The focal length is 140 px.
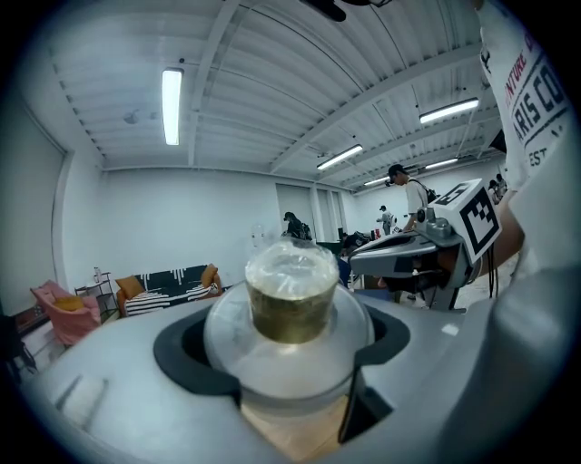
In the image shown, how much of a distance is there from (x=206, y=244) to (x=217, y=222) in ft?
1.698

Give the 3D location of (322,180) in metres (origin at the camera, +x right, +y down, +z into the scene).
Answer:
(1.326, -1.853, 4.860)

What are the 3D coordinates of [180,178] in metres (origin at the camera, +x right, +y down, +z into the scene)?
(-2.237, -1.091, 2.324)

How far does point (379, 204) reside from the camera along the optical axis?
5.436 meters

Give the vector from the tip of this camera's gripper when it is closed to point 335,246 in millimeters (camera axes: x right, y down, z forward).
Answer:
(1317, 415, 3514)

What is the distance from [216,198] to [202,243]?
1.011 m

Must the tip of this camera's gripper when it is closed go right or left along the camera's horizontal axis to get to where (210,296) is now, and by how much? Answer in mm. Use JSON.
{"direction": "left", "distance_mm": 1238}

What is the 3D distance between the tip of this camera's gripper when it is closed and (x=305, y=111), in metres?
2.553

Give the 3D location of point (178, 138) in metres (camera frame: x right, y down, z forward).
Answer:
(-1.488, -1.261, 1.355)

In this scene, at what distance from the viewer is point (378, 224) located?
5.571 meters

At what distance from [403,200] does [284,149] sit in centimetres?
536.1

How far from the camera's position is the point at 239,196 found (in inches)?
122.61

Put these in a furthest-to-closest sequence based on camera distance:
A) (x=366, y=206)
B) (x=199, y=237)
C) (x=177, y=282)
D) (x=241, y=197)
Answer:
(x=366, y=206)
(x=241, y=197)
(x=199, y=237)
(x=177, y=282)

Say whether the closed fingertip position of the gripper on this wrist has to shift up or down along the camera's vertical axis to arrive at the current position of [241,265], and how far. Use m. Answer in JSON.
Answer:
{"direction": "down", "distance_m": 0.743}

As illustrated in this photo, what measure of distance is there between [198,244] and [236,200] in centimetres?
129.3

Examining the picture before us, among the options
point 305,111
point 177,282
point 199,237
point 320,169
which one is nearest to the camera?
point 305,111

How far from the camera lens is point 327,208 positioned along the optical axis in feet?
17.704

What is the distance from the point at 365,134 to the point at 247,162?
2807 mm

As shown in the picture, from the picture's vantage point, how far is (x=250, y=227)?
319.3 centimetres

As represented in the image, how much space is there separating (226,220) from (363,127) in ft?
11.434

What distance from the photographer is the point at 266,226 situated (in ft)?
11.354

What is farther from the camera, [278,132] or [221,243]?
[221,243]

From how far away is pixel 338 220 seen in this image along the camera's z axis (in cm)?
554.1

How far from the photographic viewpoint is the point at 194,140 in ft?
5.549

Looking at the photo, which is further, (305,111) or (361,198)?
(361,198)

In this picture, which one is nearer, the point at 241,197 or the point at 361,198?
the point at 241,197

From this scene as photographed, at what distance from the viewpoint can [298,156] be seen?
10.453 feet
